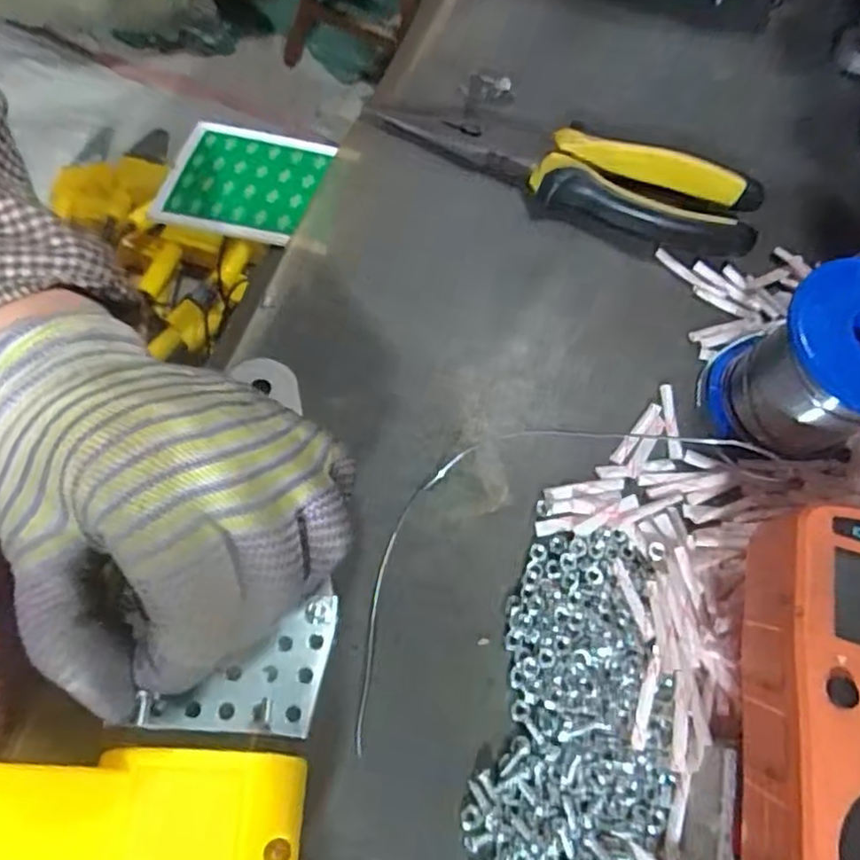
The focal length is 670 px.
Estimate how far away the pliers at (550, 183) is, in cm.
31.6
